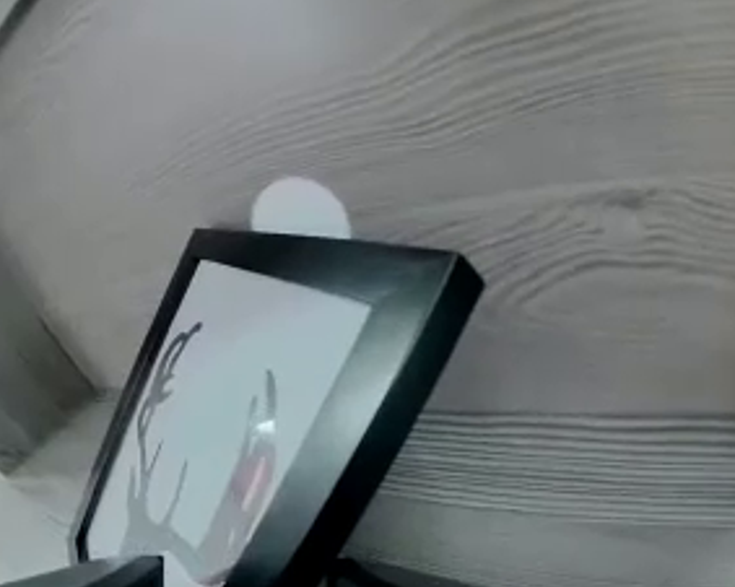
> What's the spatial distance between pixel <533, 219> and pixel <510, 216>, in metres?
0.009
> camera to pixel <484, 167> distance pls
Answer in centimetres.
14.9
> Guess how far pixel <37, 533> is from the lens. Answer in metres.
0.173
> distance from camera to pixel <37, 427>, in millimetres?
276
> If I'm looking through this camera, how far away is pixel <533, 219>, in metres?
0.154
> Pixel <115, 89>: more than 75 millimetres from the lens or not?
Yes.
